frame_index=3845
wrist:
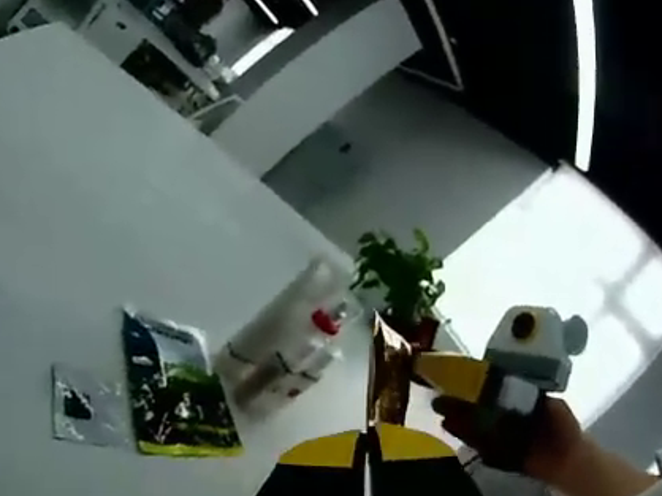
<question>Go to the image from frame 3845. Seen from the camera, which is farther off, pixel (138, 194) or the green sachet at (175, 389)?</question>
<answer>pixel (138, 194)</answer>
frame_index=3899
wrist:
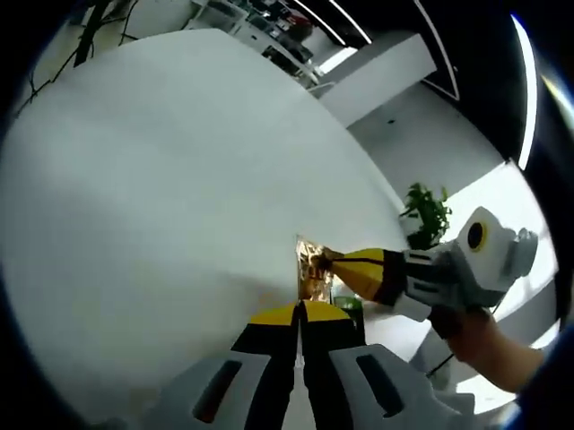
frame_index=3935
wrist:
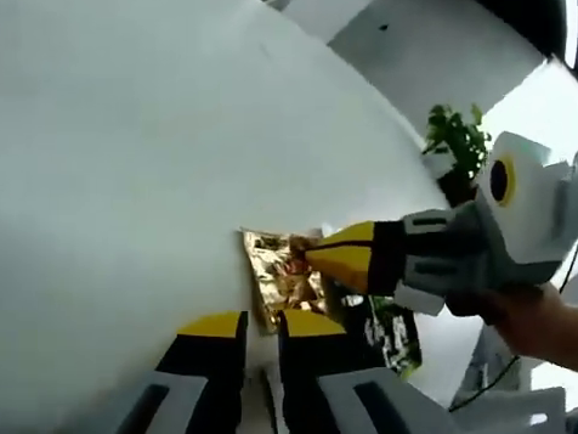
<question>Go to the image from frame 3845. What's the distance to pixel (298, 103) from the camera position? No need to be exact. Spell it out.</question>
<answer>two hundred eighty-eight centimetres</answer>
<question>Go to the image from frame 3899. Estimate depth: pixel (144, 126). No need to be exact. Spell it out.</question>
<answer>fourteen centimetres</answer>
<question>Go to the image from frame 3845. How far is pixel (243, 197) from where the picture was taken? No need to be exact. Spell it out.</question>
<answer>ninety-seven centimetres</answer>
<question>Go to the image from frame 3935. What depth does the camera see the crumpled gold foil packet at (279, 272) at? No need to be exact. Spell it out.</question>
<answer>sixteen centimetres</answer>
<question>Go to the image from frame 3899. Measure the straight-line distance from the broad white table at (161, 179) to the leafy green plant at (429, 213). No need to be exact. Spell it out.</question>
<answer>one hundred eight centimetres</answer>
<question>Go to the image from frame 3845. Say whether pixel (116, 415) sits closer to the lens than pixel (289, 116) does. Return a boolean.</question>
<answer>true</answer>
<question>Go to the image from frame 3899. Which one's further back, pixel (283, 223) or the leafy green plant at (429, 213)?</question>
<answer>the leafy green plant at (429, 213)</answer>
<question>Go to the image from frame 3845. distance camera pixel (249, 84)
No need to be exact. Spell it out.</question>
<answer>two hundred seventy-four centimetres</answer>
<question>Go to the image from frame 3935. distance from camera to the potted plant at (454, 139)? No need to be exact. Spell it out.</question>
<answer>eighty-two centimetres</answer>
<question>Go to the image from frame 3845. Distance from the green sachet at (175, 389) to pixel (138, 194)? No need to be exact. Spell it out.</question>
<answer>thirty-four centimetres</answer>
